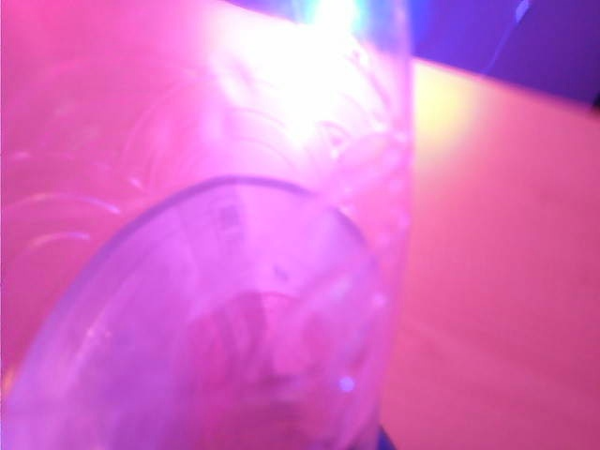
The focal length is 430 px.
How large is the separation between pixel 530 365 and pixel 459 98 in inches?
12.83

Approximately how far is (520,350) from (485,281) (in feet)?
0.17

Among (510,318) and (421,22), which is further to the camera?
(421,22)

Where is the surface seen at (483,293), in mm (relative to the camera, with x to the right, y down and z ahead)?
(117, 46, 282)

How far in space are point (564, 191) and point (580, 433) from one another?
0.749 ft

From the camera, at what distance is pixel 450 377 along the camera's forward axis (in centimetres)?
23.6

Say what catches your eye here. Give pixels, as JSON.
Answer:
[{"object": "bottle", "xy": [217, 282]}]

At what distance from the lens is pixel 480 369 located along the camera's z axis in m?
0.24

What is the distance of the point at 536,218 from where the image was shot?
34.7cm

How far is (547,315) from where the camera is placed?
0.906 ft

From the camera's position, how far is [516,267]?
0.997ft

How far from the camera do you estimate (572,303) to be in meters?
0.29

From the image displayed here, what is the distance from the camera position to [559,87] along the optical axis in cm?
148.0

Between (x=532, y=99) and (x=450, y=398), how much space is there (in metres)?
0.42

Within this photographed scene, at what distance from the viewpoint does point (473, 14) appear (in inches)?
57.20

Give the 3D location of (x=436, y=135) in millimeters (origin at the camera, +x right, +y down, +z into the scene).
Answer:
(129, -87, 420)

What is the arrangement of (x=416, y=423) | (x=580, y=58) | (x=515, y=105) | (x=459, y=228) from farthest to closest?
(x=580, y=58), (x=515, y=105), (x=459, y=228), (x=416, y=423)

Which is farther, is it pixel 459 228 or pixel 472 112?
pixel 472 112
